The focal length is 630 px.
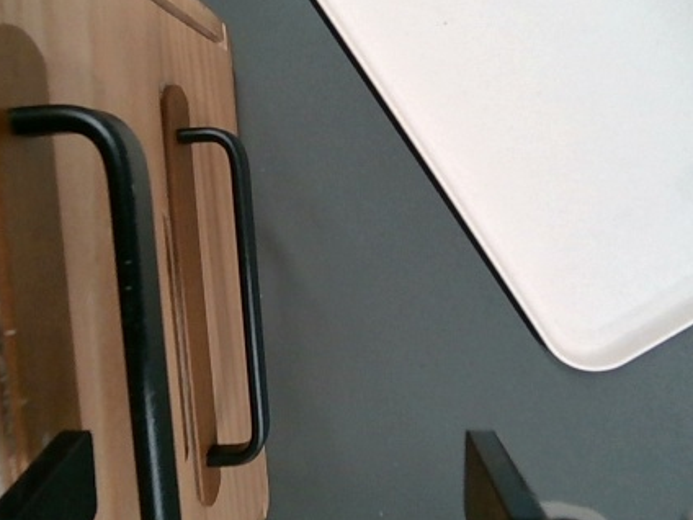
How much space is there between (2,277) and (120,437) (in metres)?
0.082

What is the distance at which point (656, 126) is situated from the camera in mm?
400

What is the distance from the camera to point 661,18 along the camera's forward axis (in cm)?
39.0

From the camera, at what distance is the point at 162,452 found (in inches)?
6.38

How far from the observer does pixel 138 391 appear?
0.518ft

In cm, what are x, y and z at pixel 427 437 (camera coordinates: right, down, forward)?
(5.5, 12.1, 44.3)

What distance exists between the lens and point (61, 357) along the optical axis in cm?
17.2

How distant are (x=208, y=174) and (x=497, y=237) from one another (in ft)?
0.639

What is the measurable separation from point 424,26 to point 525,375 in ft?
0.783

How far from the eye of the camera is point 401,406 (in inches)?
17.38

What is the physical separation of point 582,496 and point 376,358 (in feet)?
0.546

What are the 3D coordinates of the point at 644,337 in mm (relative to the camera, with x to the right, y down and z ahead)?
(192, 50, 418)

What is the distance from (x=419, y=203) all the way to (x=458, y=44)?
0.344 feet

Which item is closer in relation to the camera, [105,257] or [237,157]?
[105,257]

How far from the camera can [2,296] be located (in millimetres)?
148

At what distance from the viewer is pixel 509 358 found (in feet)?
1.411

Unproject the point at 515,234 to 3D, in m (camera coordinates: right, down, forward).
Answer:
(0.109, -0.017, 0.416)

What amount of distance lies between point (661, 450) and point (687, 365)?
0.196ft

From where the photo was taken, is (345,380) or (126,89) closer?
(126,89)

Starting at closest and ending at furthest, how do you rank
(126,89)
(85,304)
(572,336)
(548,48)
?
(85,304) < (126,89) < (548,48) < (572,336)

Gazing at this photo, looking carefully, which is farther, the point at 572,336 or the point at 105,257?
the point at 572,336

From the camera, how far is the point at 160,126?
0.275 meters

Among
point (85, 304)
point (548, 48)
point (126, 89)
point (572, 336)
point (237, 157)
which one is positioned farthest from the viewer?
point (572, 336)
